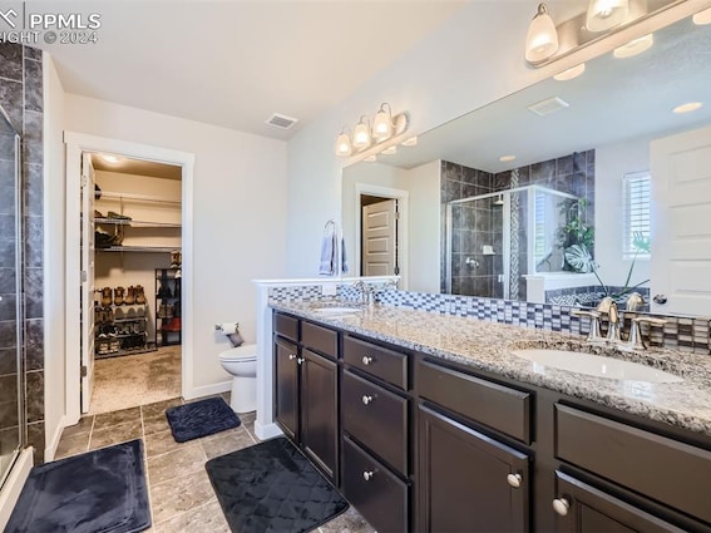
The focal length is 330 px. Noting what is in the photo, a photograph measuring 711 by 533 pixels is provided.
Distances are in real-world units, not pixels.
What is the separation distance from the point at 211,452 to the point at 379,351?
1.49 metres

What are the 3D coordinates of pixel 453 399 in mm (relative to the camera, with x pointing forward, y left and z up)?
(1064, -309, -423)

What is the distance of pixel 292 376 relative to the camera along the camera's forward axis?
201cm

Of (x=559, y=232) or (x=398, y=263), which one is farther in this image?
(x=398, y=263)

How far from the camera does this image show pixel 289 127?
3.11 metres

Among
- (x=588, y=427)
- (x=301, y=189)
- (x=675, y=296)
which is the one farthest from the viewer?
(x=301, y=189)

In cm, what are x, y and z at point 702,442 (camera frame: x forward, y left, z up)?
(63, -64, -32)

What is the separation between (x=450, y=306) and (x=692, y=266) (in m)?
0.95

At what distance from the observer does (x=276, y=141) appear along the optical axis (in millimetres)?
3394

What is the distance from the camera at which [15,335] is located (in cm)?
185

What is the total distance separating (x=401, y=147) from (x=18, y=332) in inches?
100

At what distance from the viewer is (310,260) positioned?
3040 mm

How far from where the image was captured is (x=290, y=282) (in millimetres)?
2331

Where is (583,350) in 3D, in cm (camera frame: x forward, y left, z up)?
(115, -77, -29)

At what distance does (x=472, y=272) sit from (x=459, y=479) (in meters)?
1.01

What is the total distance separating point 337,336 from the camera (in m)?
1.61

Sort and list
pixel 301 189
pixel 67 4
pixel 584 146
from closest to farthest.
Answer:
pixel 584 146, pixel 67 4, pixel 301 189

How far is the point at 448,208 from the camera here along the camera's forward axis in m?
1.92

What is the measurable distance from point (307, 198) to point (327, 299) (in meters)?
1.09

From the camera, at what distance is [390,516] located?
1.29 meters

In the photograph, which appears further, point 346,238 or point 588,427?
point 346,238

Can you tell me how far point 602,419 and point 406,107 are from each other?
187 centimetres

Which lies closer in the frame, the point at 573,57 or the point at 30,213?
the point at 573,57
